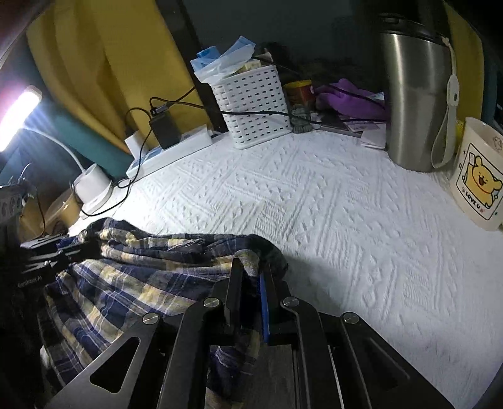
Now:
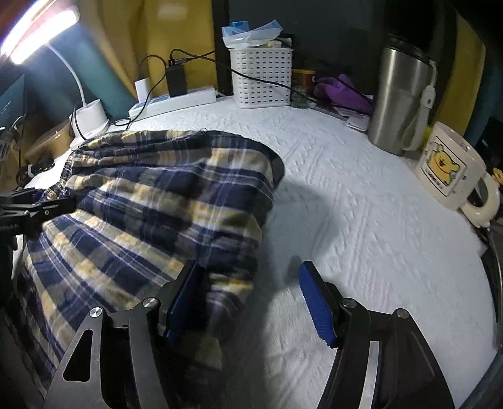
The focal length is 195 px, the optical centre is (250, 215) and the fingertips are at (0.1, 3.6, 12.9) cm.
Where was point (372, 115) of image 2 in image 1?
[389, 125]
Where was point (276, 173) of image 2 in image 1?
[273, 267]
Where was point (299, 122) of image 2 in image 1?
[305, 155]
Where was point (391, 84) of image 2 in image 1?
[403, 84]
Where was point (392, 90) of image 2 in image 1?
[406, 91]
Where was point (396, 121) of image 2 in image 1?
[420, 130]
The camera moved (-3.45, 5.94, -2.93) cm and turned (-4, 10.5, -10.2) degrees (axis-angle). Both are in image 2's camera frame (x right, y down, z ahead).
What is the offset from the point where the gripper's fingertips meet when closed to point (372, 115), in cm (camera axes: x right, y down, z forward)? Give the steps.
Same point in image 1: (389, 125)
Lens distortion: too large to triangulate
Estimated depth ≈ 21.5 cm
Right of the camera ≈ 17.9 cm
Down from the camera ≈ -14.7 cm
From the fingertips = (right, down, depth) − fingertips = (17.9, -14.7, 21.5) − (0.1, 3.6, 12.9) = (17.8, -18.3, 8.6) cm
Between the fingers? no
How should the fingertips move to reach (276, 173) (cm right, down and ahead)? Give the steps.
Same point in image 1: (273, 267)
Lens distortion: small
Corrected for the turn = (273, 267) rotated by (4, -10.5, 10.2) degrees = (229, 253)
Parallax in y = 253 − 173 = 80 px
Pixels from centre = 253 − 215 = 38 px
Depth = (focal length × move down − pixels from centre × move ahead) ÷ parallax = (195 × 5.94 − 38 × (-2.93)) ÷ 80 = (1158.3 − (-111.34)) ÷ 80 = 1269.64 ÷ 80 = 15.9 cm
Right of the camera = (x − centre x) × depth ÷ focal length = (276 − 250) × 15.9 ÷ 195 = 2.1 cm
Down from the camera = (y − centre y) × depth ÷ focal length = (173 − 215) × 15.9 ÷ 195 = -3.4 cm
From the fingertips = (right, down, depth) − fingertips = (2.1, -3.4, 15.9) − (0.1, 3.6, 12.9) = (2.0, -7.0, 3.0) cm
Between the fingers? no
